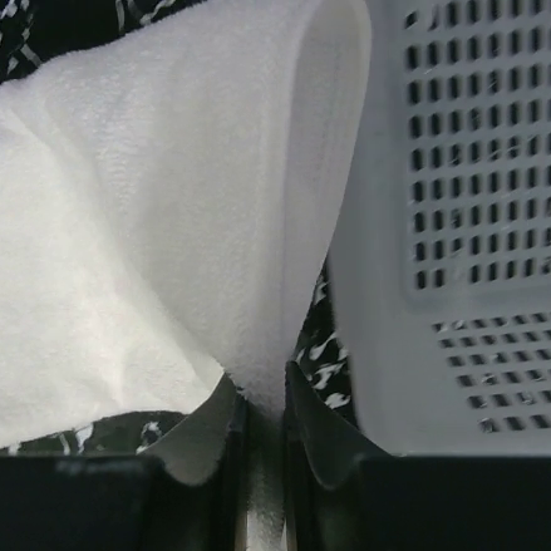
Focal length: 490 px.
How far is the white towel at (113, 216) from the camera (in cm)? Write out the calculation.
Real size ≈ 15.8 cm
Opposite edges: (92, 50), (138, 410)
Size in pixels = √((138 - 92)² + (410 - 50)²) = 363 px
Distance = focal length × real size / size in pixels = 490 × 15.8 / 363 = 21.3 cm
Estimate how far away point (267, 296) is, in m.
0.13
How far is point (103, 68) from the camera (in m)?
0.18
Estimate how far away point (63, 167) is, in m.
0.20
